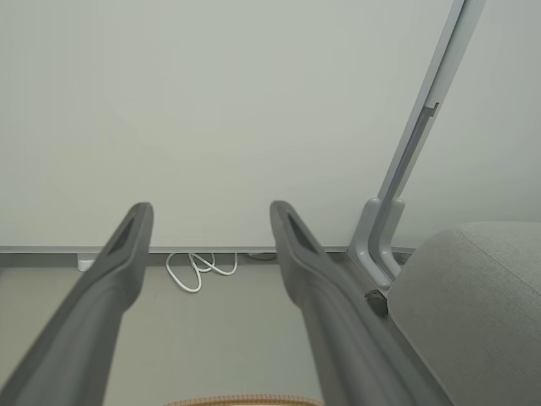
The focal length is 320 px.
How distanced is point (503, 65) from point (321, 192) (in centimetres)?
50.7

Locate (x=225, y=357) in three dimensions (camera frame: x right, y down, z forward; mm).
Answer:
(-91, 314, 644)

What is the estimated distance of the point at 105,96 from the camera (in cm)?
55.4

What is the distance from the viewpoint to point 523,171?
97.8 cm

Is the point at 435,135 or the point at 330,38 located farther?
the point at 435,135

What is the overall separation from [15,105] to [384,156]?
81.9 cm

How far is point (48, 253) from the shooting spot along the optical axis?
0.755m

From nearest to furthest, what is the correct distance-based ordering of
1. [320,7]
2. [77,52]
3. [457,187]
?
[77,52], [320,7], [457,187]

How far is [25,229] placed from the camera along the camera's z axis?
63.6cm

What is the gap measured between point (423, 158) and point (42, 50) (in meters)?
0.889

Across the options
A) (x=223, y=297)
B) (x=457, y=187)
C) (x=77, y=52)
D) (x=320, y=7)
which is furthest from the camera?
(x=457, y=187)

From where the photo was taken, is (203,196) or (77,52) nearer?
(77,52)

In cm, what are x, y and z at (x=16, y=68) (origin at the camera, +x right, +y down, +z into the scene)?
(-44.9, -23.9, 48.3)

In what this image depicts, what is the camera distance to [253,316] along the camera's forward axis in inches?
29.61

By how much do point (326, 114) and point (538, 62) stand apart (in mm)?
533

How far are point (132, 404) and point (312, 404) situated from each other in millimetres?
309

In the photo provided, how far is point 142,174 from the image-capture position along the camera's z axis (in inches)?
25.86

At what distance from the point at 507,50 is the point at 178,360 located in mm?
984

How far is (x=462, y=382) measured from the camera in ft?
1.743

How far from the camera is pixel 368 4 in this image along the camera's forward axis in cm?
62.3

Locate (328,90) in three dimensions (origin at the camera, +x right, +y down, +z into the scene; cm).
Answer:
(12.4, -24.2, 69.2)

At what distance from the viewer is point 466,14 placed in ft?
2.285
